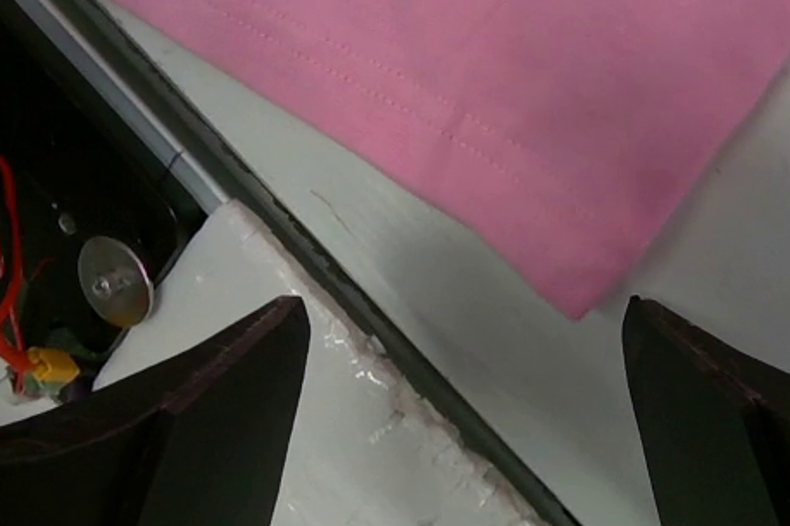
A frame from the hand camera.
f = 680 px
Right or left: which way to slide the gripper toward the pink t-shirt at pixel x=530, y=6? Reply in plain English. The pink t-shirt at pixel x=530, y=6? right.
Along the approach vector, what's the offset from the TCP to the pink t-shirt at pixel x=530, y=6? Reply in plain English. About 0.047 m.
